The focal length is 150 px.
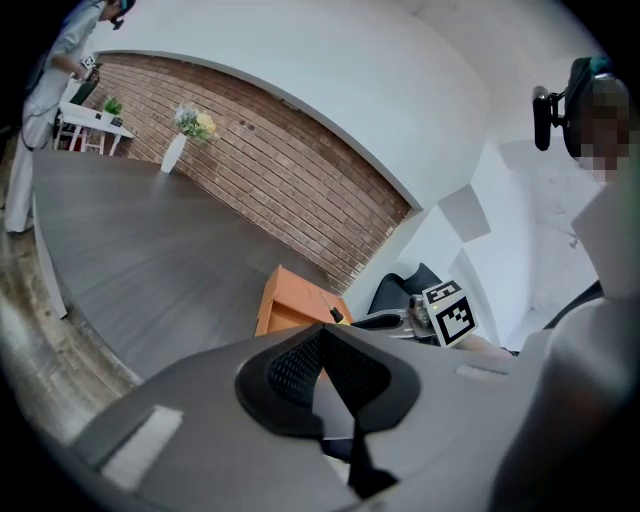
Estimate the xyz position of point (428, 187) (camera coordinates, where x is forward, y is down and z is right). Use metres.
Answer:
(0.708, -0.384, 0.612)

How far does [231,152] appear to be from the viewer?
26.69 inches

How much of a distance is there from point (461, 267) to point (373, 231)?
96.4cm

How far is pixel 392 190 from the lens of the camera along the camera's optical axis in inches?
33.36

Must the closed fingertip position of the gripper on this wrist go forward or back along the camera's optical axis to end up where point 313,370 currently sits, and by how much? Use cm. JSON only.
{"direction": "back", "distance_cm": 1.9}

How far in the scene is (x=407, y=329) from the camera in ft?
0.659

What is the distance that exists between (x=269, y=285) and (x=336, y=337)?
0.320 m

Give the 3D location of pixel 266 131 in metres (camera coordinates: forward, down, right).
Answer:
(0.667, -0.681, -0.297)

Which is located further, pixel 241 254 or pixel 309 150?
pixel 309 150

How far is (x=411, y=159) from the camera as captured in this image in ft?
2.156

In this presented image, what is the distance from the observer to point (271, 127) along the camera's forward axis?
662 millimetres

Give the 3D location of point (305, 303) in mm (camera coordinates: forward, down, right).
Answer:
(354, 117, -36)

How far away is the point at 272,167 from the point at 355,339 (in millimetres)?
888

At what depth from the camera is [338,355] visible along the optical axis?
0.280 ft

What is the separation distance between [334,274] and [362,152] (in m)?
0.735

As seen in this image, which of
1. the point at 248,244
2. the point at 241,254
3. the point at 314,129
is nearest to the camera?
the point at 241,254

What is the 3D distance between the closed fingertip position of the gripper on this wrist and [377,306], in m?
0.697

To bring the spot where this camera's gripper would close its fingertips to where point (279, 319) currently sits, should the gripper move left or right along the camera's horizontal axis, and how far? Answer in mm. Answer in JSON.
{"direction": "left", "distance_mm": 105}

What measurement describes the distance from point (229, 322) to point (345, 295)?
0.841 metres

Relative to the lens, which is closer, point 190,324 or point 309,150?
point 190,324

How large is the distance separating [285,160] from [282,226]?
0.369 m

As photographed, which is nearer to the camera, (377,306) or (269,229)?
(377,306)

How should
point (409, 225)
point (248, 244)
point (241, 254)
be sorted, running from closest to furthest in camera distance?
1. point (241, 254)
2. point (248, 244)
3. point (409, 225)

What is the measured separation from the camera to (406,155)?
0.651 m

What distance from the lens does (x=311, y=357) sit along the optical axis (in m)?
0.089

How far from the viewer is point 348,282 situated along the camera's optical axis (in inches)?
39.68

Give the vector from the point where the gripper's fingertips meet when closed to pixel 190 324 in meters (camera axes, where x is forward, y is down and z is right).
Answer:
(0.076, 0.059, -0.217)
